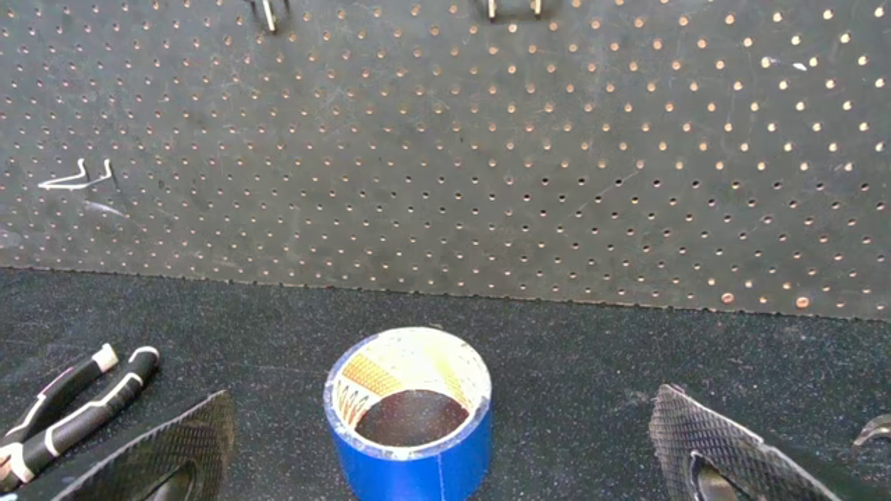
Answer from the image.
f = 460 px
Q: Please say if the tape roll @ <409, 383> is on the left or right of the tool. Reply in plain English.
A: To grasp the tape roll @ <409, 383>, the jaws have to slide left.
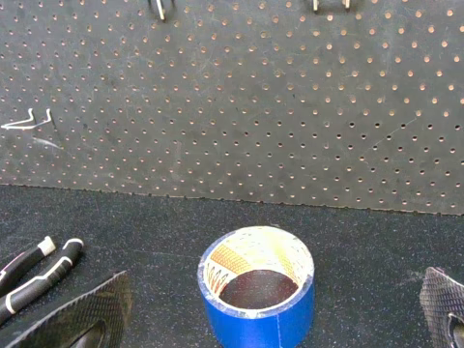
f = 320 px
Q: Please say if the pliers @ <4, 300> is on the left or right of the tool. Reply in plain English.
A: To grasp the pliers @ <4, 300>, the jaws have to slide left.
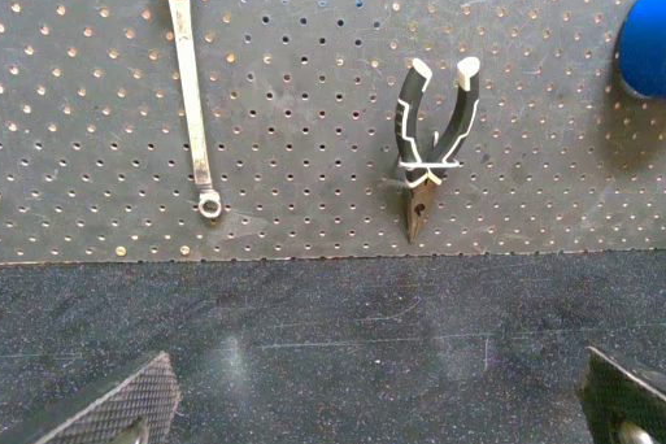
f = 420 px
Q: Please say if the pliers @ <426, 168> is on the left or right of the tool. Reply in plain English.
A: To grasp the pliers @ <426, 168>, the jaws have to slide right.
